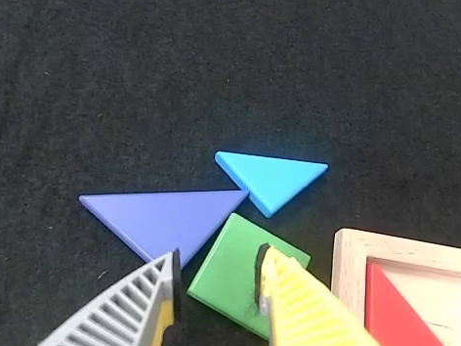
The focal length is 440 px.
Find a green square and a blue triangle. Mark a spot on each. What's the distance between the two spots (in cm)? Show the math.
Green square: pixel (224, 284), depth ≈ 16.4 cm
Blue triangle: pixel (273, 180), depth ≈ 18.3 cm
Offset in the image plane ≈ 4.5 cm
Depth offset = 18.3 - 16.4 = 1.9 cm
Distance = √(offset in the image plane² + depth offset²) = √(4.5² + 1.9²) = 4.9 cm
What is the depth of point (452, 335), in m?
0.170
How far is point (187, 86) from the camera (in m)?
0.204
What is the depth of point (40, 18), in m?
0.210
